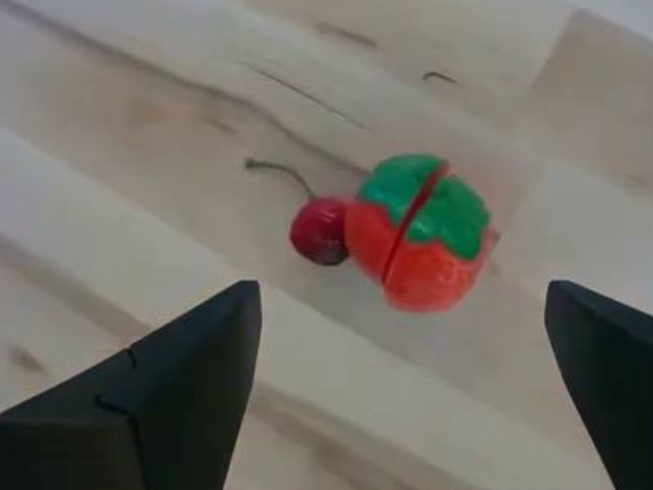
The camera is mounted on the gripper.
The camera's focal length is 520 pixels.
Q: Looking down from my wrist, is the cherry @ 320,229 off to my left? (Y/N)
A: Y
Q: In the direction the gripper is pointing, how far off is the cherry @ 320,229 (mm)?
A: 64 mm
